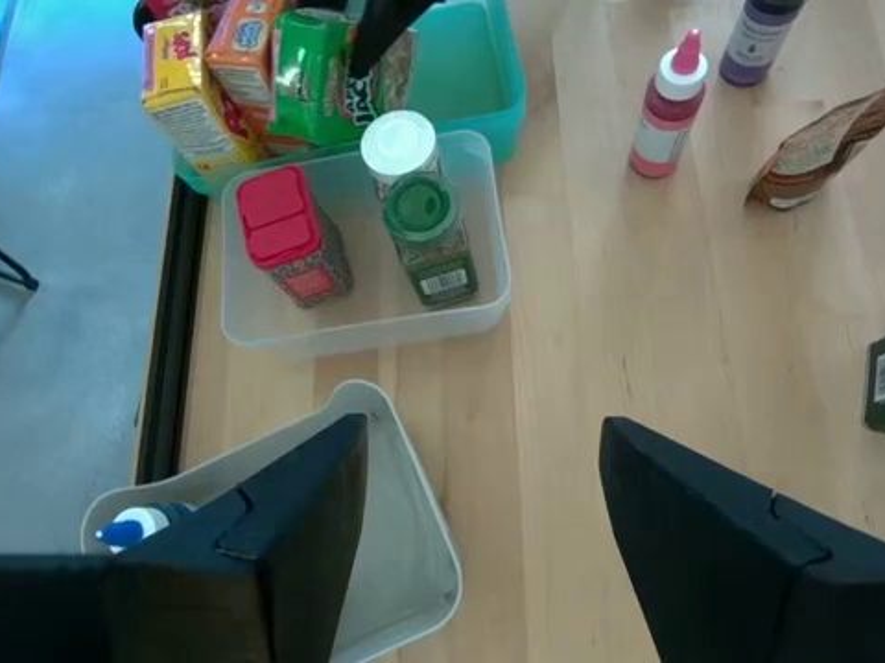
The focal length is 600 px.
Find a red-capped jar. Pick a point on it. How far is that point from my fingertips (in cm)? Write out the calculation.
Where the fingertips would meet: pixel (483, 441), depth: about 11.0 cm
Red-capped jar: pixel (288, 229), depth: about 37.2 cm
Ahead = object depth - fingertip depth = 37.2 - 11.0 = 26.2 cm
Right of the fingertips: about -9.7 cm
Down from the fingertips: about -8.7 cm
Straight-line distance = sqrt(ahead^2 + right^2 + down^2) = sqrt(26.2^2 + (-9.7)^2 + (-8.7)^2) = 29.3 cm
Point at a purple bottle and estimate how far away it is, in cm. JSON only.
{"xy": [751, 48], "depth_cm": 41.1}
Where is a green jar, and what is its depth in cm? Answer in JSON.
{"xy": [424, 210], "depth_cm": 33.6}
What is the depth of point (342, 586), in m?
0.088
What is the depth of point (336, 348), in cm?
42.2
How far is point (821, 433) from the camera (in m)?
0.364
